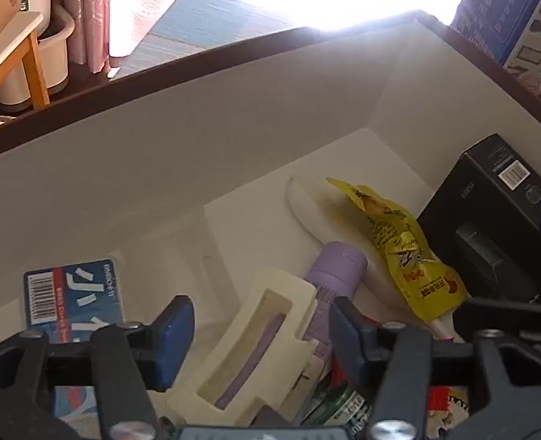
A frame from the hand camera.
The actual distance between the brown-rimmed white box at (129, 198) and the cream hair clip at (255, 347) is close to 3.8 inches.
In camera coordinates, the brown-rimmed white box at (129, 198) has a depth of 8.7 inches.
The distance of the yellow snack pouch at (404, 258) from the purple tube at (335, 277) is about 1.8 inches.
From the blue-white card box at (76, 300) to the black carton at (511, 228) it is 9.4 inches.
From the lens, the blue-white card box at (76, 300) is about 7.8 inches away.
